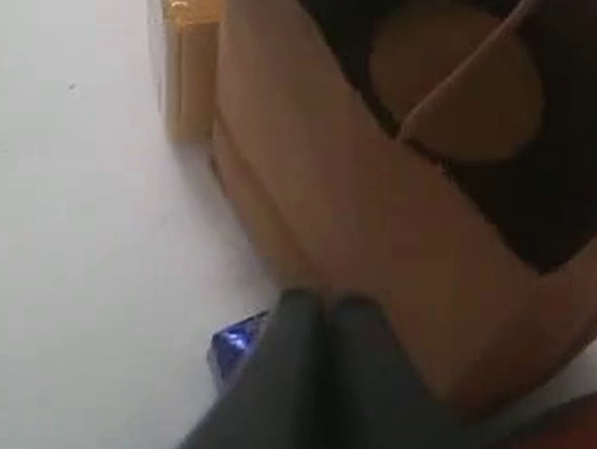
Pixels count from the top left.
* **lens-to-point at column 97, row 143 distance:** 59.3 centimeters
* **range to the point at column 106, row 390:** 52.2 centimeters
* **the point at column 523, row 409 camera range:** 53.0 centimeters
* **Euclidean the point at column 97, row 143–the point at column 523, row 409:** 31.0 centimeters
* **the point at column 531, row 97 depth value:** 44.3 centimeters
